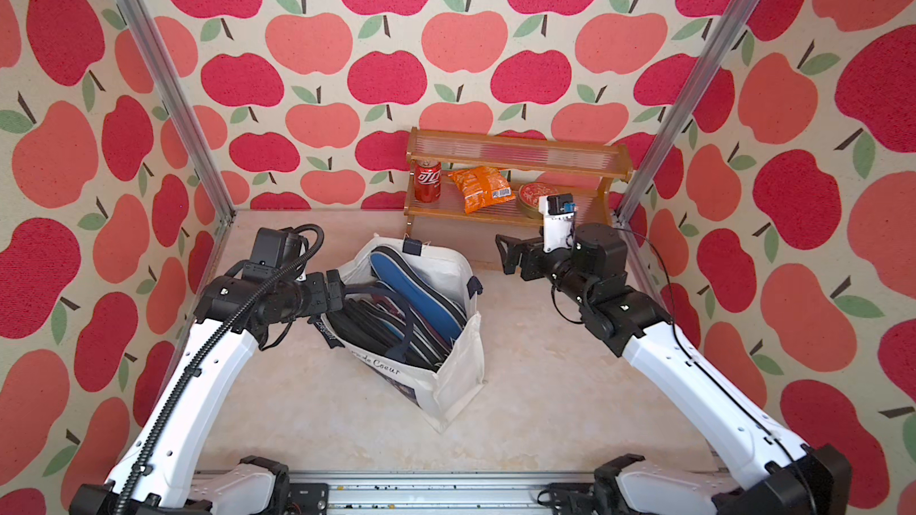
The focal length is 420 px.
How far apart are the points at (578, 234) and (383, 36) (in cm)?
62.0
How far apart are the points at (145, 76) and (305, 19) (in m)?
0.378
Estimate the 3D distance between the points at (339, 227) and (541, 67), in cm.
66.1
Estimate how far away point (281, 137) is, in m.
1.077
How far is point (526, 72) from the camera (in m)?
0.960
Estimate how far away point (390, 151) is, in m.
1.101
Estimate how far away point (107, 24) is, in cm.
77.2
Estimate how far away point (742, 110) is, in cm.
84.7
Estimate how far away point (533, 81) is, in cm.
98.0
